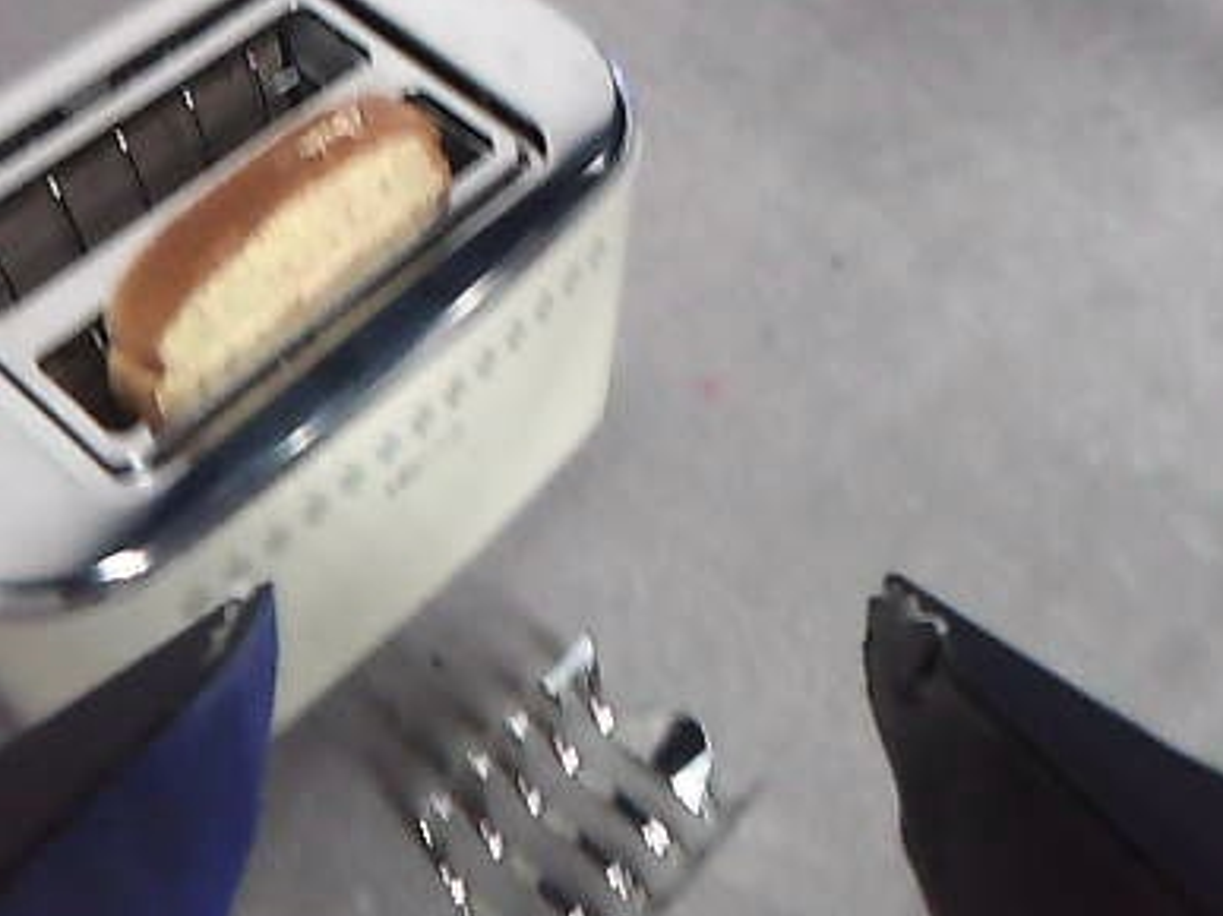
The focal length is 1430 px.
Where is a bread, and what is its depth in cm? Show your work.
Location: (276, 251)
Edge pixels: (112, 380), (429, 124)
Apparent span = √((429 − 112)² + (380 − 124)²) = 407 px
Real span ≈ 10.5 cm
Distance from the camera = focal length × real span ÷ apparent span = 1430 × 10.5 ÷ 407 = 36.9 cm
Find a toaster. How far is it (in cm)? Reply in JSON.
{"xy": [462, 437], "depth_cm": 44.6}
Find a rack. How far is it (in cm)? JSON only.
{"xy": [560, 848], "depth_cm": 49.2}
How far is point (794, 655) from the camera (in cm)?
53.5
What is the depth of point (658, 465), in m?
0.578
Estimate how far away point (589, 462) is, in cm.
57.7
